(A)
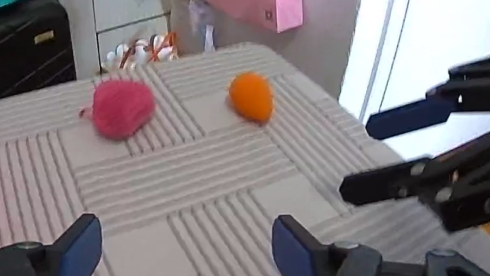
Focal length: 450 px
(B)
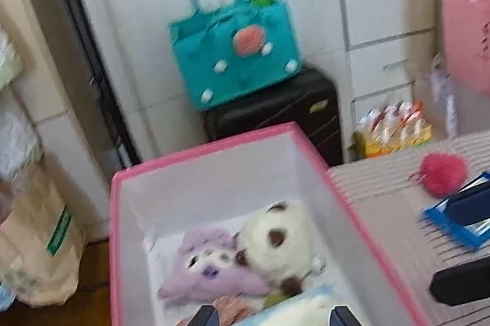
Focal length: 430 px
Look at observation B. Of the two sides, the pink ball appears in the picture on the right.
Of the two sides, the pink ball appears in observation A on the left.
